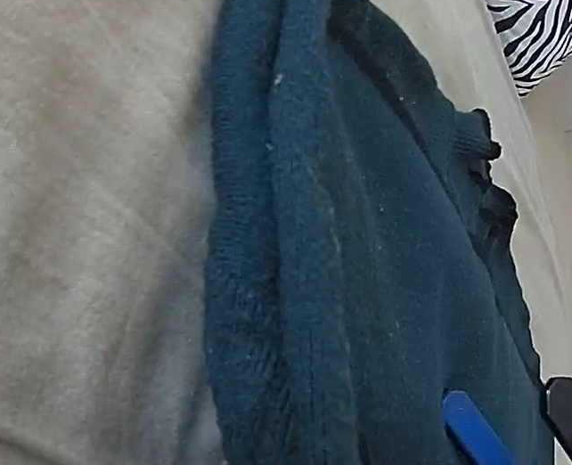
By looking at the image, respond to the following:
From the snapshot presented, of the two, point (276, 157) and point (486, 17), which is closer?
point (276, 157)

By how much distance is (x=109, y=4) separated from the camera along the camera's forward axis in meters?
0.098

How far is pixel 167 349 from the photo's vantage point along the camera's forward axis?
10.1 centimetres

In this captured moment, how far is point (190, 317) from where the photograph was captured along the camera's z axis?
108mm

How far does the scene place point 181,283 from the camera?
107 mm

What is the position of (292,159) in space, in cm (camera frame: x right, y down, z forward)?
(0.1, -1.5, 11.6)

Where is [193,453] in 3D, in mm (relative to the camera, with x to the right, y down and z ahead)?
(-19, 43, 102)

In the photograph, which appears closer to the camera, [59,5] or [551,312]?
[59,5]

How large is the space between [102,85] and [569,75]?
2.489 metres

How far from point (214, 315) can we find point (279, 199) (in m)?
0.027

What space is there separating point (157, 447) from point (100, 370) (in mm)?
20

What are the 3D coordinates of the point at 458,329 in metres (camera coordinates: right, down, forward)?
(0.076, 0.042, 0.233)

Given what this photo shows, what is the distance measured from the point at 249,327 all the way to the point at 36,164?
4.8 centimetres

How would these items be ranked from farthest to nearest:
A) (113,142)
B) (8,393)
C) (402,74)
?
1. (402,74)
2. (113,142)
3. (8,393)

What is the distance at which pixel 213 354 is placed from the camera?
0.322 ft

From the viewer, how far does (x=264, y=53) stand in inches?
5.06

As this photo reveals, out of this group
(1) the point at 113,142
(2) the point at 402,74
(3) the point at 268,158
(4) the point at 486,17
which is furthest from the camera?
(4) the point at 486,17

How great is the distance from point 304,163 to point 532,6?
0.730 m

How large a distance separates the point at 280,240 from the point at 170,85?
4.1cm

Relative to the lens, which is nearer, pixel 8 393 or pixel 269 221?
pixel 8 393

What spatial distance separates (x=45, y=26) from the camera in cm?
8.4

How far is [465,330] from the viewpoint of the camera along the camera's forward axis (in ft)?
0.783

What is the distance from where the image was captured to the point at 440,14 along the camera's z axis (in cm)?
33.9
